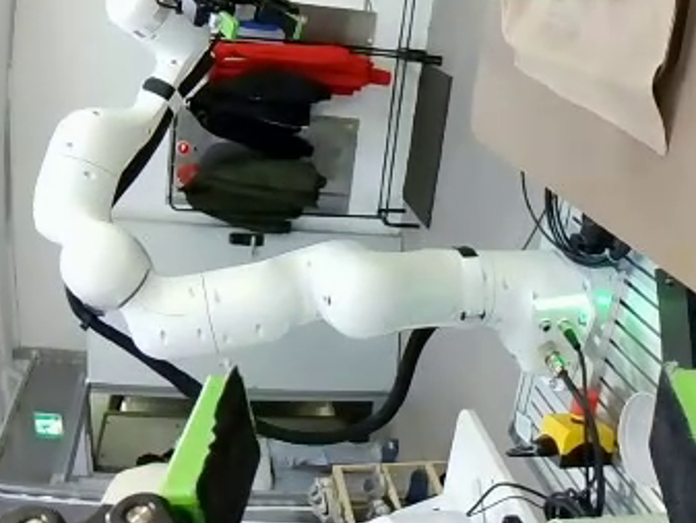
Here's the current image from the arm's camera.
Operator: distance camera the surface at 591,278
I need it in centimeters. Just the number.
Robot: 100
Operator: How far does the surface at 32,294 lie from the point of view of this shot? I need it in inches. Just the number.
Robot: 175
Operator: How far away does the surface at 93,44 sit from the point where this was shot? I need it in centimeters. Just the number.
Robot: 398
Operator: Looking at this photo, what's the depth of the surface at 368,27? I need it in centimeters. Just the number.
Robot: 419
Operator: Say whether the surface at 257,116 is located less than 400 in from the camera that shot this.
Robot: Yes
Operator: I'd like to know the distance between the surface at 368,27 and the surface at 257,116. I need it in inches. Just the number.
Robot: 33
